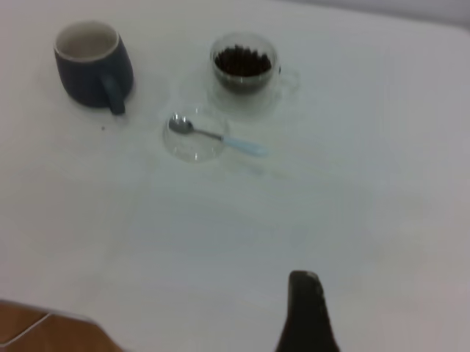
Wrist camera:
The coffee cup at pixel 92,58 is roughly 8.9 cm across.
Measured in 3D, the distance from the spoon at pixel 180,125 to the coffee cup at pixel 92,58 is 13.4 cm.
